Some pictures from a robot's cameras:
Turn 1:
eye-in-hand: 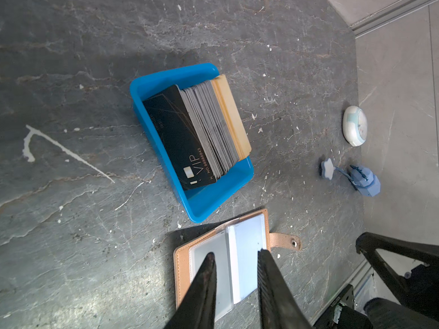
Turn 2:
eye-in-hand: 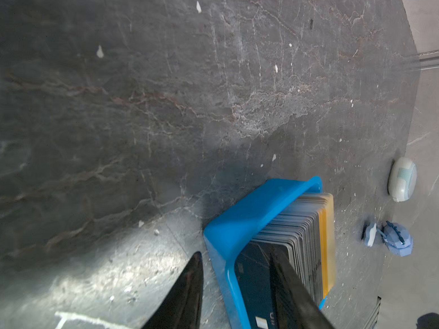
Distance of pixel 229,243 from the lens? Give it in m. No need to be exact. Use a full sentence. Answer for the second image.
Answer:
Pixel 229,243 has a depth from the camera of 0.11 m.
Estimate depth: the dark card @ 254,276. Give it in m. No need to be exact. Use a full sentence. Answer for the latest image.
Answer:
Looking through the camera, the dark card @ 254,276 is about 0.12 m away.
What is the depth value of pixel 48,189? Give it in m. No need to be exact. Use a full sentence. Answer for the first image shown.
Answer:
Measured from the camera, pixel 48,189 is 0.16 m away.
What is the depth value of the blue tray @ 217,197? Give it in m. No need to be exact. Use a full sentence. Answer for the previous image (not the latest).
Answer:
From the lens, the blue tray @ 217,197 is about 0.21 m away.
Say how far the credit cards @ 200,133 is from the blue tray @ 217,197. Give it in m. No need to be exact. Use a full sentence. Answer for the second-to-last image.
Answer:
Measured point to point, the credit cards @ 200,133 and the blue tray @ 217,197 are 0.07 m apart.
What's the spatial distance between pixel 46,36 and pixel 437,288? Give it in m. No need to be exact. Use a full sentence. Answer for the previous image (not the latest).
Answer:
From pixel 46,36 to pixel 437,288 it is 0.37 m.
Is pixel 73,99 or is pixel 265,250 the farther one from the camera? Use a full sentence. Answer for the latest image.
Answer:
In terms of distance to the camera, between pixel 73,99 and pixel 265,250 the larger belongs to pixel 265,250.
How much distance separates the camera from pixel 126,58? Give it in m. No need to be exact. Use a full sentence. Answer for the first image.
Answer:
The camera sees pixel 126,58 at a depth of 0.19 m.
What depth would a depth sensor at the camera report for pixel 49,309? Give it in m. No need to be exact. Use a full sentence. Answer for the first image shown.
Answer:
Pixel 49,309 sits 0.16 m from the camera.
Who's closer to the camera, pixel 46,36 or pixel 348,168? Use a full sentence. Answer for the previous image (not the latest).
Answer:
In the comparison between pixel 46,36 and pixel 348,168, the closer to the camera is pixel 46,36.
